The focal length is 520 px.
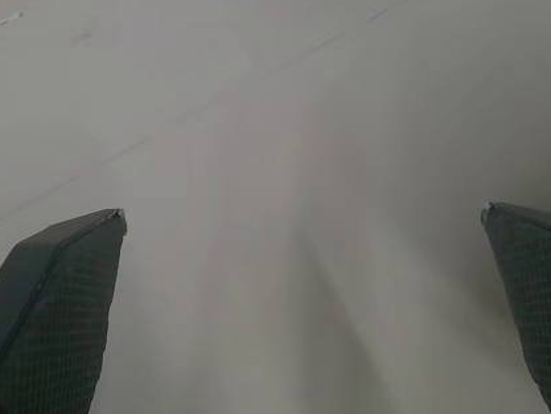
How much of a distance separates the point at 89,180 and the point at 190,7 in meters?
0.13

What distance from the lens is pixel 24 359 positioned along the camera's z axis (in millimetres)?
60

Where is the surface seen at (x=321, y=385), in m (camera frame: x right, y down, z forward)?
(0.013, 0.049, 0.146)

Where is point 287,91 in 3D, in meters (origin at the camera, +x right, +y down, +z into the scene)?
(0.005, -0.050, 0.230)

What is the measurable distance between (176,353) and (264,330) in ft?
0.09

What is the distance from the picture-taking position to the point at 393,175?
0.625 feet

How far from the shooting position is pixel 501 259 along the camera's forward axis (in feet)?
0.32

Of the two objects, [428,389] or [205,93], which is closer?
[428,389]

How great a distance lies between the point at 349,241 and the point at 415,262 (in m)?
0.02

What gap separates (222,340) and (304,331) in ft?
0.08

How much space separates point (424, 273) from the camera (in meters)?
0.16

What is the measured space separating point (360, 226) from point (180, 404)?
80mm

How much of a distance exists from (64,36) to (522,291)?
284 mm

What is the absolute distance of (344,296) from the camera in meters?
0.16

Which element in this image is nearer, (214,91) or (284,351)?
(284,351)

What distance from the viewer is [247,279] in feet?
0.56

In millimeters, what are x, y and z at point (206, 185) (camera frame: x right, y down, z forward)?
(-26, -8, 201)

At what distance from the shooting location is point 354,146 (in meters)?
0.20

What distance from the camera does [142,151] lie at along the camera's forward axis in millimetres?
220

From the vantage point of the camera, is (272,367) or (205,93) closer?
(272,367)

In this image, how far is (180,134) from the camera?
8.77 inches
